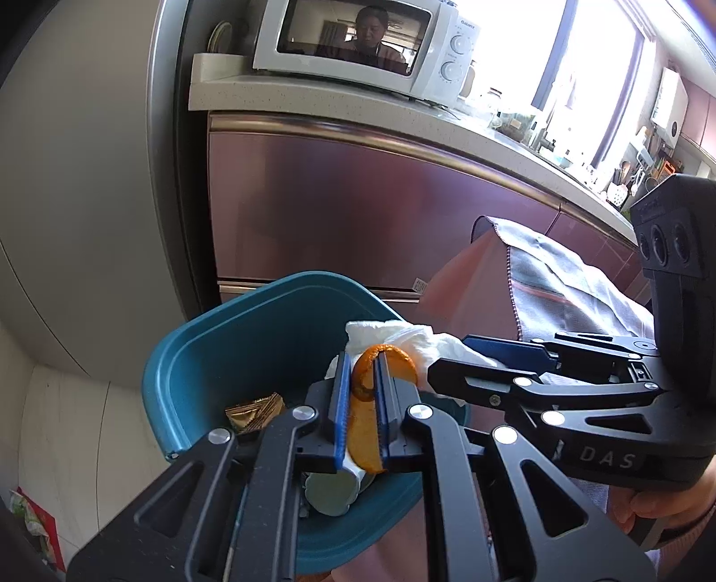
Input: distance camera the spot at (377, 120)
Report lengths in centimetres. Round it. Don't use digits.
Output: thirty-four centimetres
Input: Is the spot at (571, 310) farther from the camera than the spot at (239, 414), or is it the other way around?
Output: the spot at (239, 414)
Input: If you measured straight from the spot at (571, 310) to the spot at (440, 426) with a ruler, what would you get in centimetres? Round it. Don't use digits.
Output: twenty-one centimetres
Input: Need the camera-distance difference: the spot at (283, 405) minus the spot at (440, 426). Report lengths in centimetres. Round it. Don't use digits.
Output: twenty centimetres
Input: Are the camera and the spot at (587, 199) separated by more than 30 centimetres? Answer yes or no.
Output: yes
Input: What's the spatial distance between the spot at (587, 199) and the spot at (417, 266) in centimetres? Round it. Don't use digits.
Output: forty-nine centimetres
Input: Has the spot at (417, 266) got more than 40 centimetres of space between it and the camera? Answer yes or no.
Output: yes
